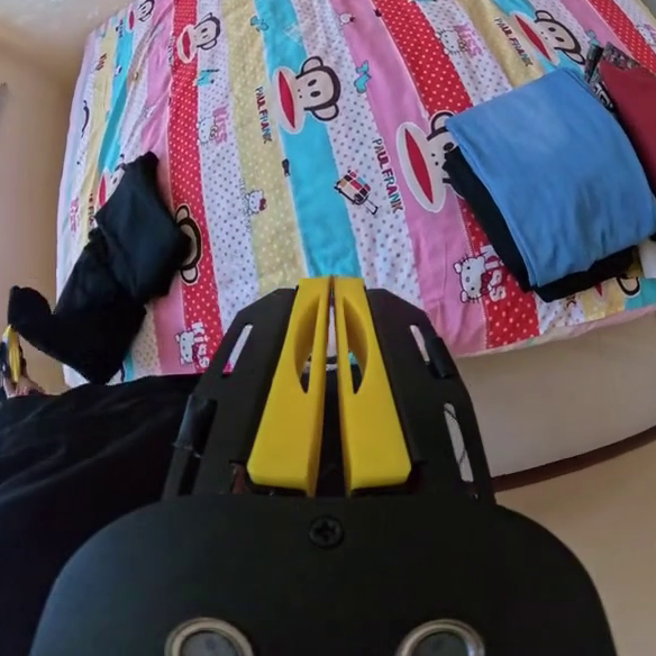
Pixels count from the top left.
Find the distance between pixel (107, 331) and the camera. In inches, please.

About 36.3 inches.

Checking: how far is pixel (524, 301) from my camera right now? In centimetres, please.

About 63.4 centimetres.

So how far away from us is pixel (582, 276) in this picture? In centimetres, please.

About 53.9 centimetres.

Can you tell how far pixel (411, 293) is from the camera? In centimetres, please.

About 69.7 centimetres.

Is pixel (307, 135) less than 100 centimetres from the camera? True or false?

True.

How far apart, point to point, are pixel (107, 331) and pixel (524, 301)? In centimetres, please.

About 123.5 centimetres.

